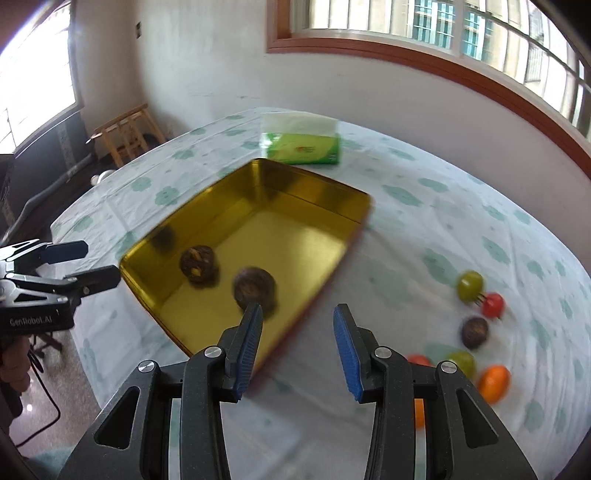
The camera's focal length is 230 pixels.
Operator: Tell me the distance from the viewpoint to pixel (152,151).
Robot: 46.3 cm
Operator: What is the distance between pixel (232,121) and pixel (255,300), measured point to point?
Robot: 59.2 cm
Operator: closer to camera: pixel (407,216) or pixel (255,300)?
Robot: pixel (255,300)
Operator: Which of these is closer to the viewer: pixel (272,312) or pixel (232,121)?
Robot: pixel (272,312)
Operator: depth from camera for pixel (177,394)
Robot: 6.3 cm
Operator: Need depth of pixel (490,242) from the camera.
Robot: 27.2 cm
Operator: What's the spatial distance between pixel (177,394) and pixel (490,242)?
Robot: 42.3 cm
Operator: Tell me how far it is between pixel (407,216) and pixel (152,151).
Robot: 59.5 cm
